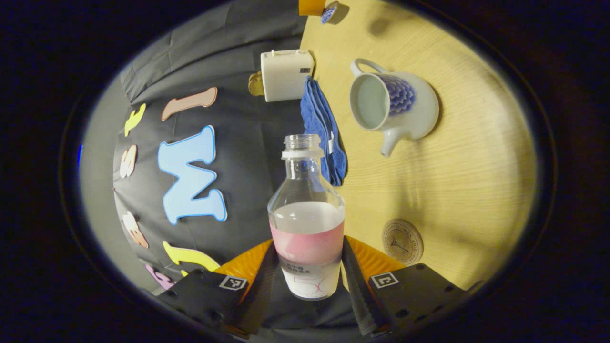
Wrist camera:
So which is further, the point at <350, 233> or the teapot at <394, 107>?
point at <350, 233>
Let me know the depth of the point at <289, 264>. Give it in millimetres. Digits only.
96
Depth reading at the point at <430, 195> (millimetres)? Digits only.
137
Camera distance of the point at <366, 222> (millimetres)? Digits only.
308
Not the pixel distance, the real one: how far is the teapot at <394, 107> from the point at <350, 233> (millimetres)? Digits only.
418
